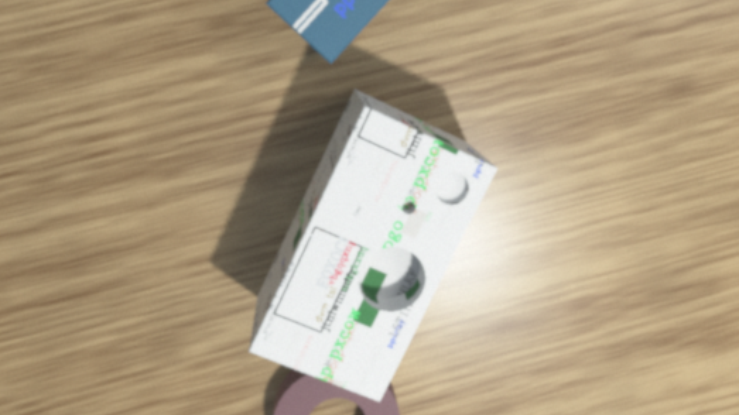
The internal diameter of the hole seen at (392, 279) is 31 mm.
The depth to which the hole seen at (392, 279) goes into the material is 18 mm.
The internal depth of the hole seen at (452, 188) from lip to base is 5 mm.
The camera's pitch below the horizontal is 76°.
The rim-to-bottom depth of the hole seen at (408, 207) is 7 mm.
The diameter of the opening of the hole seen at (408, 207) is 6 mm.
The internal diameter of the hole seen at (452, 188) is 15 mm.
